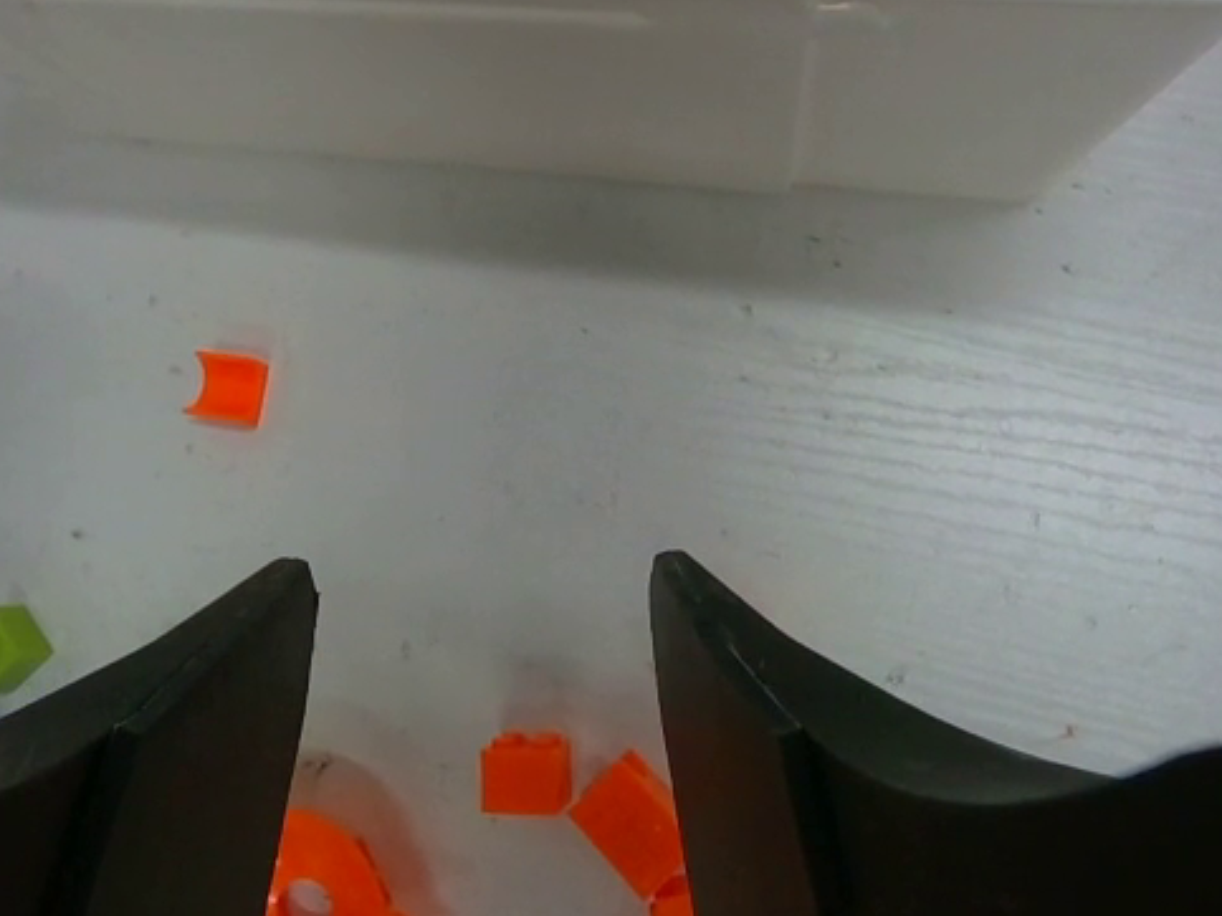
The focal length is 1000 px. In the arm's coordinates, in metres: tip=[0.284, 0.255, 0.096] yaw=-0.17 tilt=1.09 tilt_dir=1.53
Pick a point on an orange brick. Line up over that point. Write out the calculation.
Orange brick: pixel (524, 767)
Spot straight below the gripper: (581, 600)
Gap right in the image ≈ -0.010 m
Gap up in the image ≈ -0.034 m
Image right, in the arm's axes = (cos(yaw), sin(yaw)) = (cos(-0.17), sin(-0.17)) = (0.986, -0.169)
Image up, in the arm's axes = (-sin(yaw), cos(yaw)) = (0.169, 0.986)
Move = gap right × image right + gap up × image up = -0.010 × (0.986, -0.169) + (-0.034) × (0.169, 0.986) = (-0.016, -0.032) m
New position = tip + move = (0.284, 0.255) + (-0.016, -0.032) = (0.268, 0.223) m
Distance to move = √((-0.016)² + (-0.032)²) = 0.036 m
Lined up before moving (within 0.02 m)? 0.036 ≥ 0.02, so no
